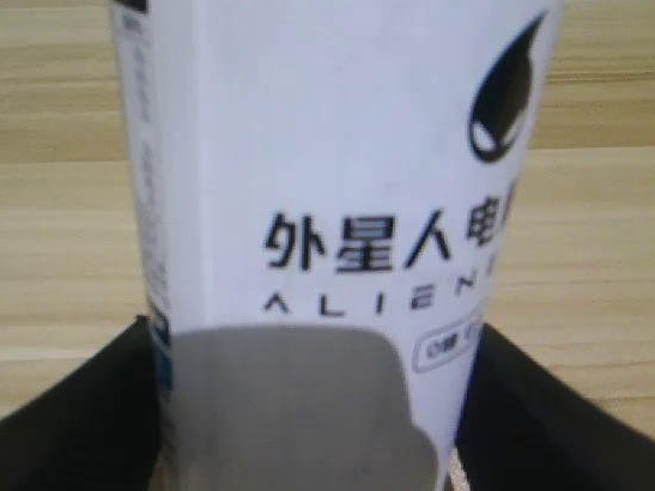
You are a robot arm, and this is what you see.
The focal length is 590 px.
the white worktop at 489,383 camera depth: no white worktop visible
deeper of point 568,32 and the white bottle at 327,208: point 568,32
